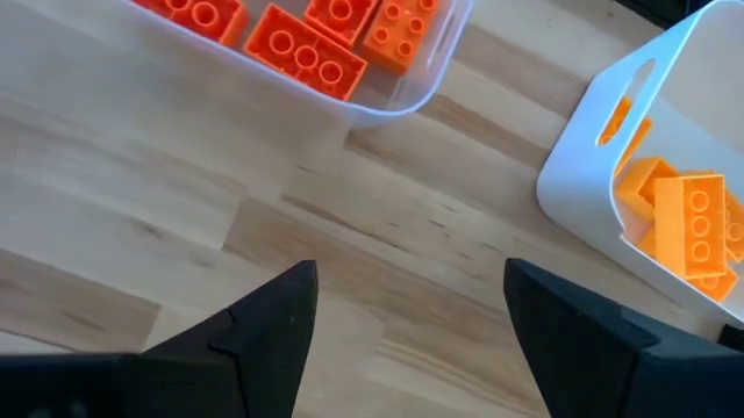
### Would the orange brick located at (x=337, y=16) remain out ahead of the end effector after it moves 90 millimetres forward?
yes

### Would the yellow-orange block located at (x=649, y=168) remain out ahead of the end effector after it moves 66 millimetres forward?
yes

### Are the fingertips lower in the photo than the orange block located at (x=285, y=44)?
yes

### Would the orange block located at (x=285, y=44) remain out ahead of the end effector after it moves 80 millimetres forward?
yes

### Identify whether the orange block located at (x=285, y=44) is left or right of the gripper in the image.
left

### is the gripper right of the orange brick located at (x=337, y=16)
yes

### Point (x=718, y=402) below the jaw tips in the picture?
yes

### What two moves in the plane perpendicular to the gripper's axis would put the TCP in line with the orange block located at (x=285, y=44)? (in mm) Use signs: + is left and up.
(66, 69)

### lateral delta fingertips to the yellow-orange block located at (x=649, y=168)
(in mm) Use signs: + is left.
-175

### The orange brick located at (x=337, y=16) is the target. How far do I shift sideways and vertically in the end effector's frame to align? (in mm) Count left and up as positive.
(35, 85)

